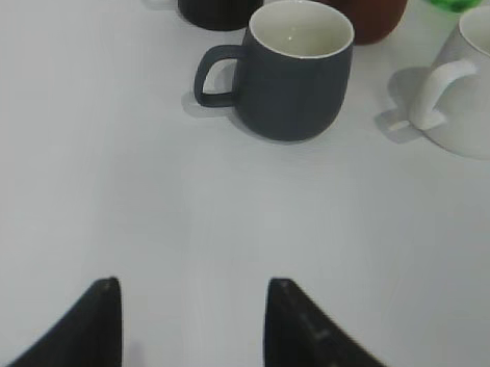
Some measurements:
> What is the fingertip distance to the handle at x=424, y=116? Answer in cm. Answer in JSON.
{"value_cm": 34.0}
